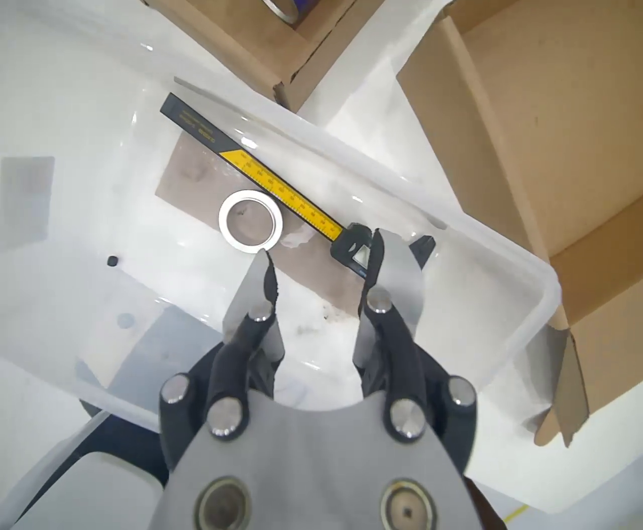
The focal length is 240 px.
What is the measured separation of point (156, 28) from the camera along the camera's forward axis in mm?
155

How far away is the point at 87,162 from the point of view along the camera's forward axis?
181mm

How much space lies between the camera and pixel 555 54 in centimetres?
16.0

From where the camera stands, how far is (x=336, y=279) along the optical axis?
0.708 feet

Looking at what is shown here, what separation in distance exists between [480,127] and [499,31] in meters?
0.109

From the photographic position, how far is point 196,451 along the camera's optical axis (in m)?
0.051

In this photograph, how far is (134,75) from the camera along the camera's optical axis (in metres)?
0.164

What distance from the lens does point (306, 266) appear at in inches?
8.34

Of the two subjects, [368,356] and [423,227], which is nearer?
[368,356]

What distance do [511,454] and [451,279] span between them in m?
0.302

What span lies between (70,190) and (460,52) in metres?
0.291

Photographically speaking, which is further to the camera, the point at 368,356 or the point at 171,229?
the point at 171,229

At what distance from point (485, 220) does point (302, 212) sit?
0.137 meters

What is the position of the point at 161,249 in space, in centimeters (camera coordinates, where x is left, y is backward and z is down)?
(13.9, -20.6, -0.5)

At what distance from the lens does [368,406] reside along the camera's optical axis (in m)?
0.060

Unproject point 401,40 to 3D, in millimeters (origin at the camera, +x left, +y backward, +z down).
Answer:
(-57, -161, -152)

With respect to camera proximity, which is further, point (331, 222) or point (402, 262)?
point (331, 222)

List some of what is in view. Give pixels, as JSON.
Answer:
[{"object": "clear plastic tray", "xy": [402, 186]}, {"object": "flat metal ring", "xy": [249, 220]}]
